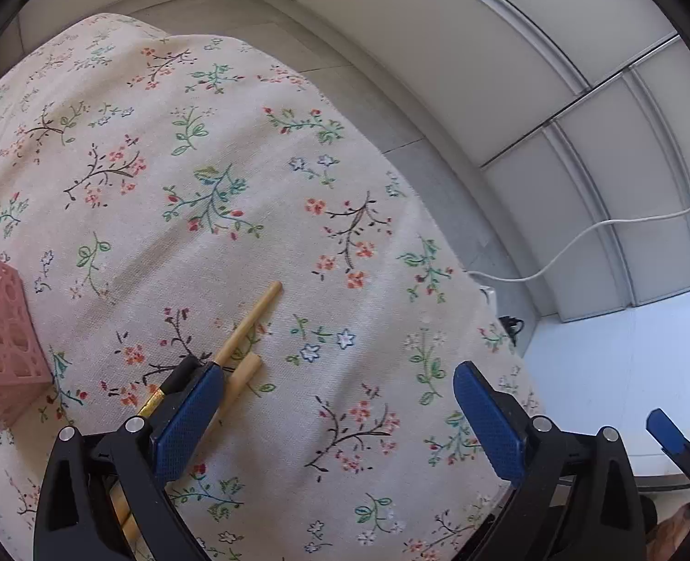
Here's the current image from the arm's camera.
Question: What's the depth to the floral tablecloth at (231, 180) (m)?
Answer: 0.134 metres

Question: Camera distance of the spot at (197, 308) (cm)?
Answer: 11.5 centimetres

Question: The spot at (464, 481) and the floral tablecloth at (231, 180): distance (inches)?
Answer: 9.2 inches

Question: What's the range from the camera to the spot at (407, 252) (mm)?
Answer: 163 millimetres

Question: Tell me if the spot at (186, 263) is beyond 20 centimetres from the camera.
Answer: nope

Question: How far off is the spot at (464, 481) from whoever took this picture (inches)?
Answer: 5.6 inches

